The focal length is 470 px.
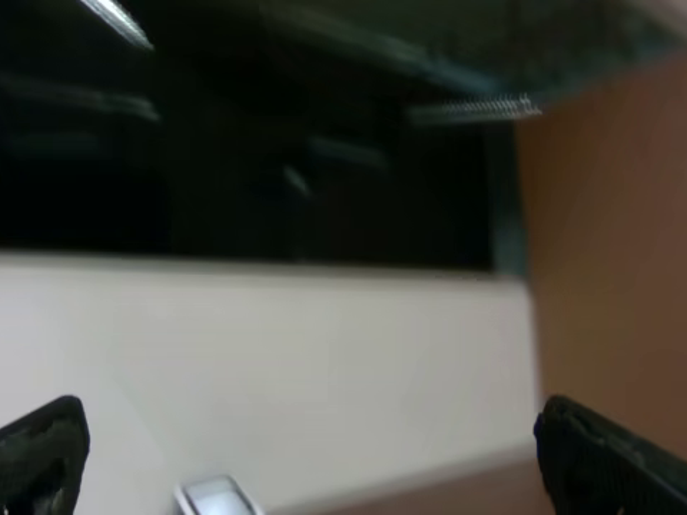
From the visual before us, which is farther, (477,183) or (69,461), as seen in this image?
(477,183)

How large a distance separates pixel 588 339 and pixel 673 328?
15.2 centimetres

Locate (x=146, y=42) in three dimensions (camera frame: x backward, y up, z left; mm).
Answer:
(-655, 315, 288)

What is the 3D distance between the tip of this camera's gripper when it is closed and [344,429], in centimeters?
74.7

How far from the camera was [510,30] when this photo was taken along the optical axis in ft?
3.226

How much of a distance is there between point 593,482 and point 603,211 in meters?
1.061

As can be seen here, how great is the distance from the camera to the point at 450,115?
40.63 inches

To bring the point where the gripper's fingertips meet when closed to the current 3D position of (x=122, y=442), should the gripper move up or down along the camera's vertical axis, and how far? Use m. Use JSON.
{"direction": "down", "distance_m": 0.211}

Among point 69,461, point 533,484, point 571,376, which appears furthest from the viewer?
point 571,376

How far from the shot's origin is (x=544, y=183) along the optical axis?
3.583 feet

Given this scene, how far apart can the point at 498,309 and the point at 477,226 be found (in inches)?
7.43

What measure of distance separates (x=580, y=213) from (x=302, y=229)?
2.083 feet

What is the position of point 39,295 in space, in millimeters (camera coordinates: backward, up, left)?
(-539, -47, 373)

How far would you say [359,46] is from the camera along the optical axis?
35.46 inches

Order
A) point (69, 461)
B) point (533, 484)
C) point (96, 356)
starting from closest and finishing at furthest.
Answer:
point (69, 461), point (96, 356), point (533, 484)

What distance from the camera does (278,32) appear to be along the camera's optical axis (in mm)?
791

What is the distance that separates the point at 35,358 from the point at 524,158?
105.5cm

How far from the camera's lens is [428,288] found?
3.035 ft

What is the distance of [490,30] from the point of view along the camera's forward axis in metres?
0.976

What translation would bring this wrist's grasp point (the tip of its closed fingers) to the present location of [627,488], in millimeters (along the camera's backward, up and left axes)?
(22, -1, -51)

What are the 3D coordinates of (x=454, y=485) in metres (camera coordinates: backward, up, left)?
(-0.793, -0.384, -0.185)

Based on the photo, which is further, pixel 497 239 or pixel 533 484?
pixel 497 239

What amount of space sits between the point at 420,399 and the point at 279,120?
0.576m

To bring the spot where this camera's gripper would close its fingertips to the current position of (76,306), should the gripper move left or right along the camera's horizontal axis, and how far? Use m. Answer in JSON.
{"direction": "left", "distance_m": 0.331}

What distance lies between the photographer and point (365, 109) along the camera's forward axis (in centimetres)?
89.2

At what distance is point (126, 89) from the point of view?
0.633 meters

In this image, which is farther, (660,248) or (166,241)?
(660,248)
